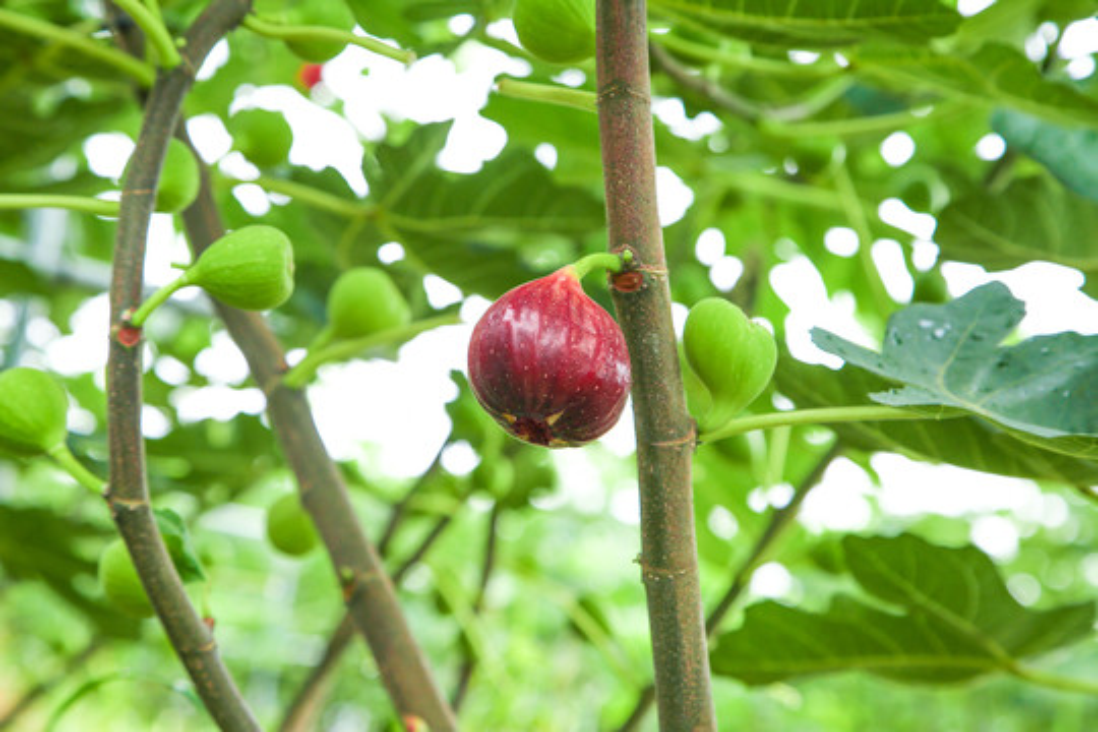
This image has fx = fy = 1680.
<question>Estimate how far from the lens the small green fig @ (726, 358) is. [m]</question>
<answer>Its depth is about 0.496 metres.</answer>
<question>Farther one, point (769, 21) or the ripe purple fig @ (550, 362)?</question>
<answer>Point (769, 21) is more distant.</answer>
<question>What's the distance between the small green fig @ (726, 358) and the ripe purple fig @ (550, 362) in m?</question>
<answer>About 0.059 metres apart.</answer>
